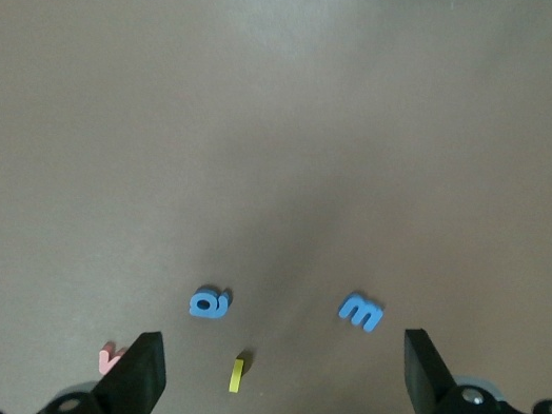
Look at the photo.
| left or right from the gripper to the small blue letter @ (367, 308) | right |
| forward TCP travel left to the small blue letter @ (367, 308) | 19.4 cm |
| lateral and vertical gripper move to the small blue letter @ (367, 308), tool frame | 6.2 cm right, 7.1 cm down |
